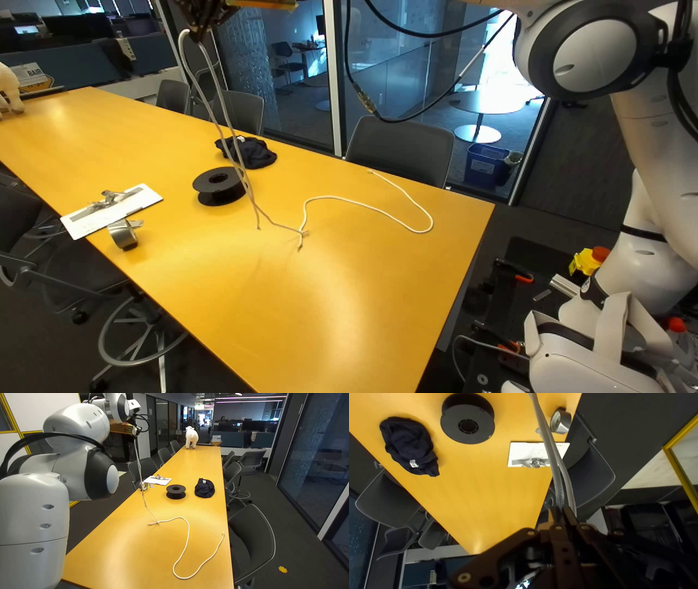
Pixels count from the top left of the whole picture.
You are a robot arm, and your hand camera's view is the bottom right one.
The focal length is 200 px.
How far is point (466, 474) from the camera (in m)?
1.164
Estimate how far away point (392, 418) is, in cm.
77.2
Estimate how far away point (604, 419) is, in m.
2.231
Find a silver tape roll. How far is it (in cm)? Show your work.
Location: (564, 422)
Endpoints: (557, 433), (563, 410)
Size in the image = sqrt((563 - 557)^2 + (433 - 410)^2) = 24 px
True size: about 9.1 cm
Distance from the camera = focal length * true size / size in the image = 200 * 9.1 / 24 = 75.8 cm
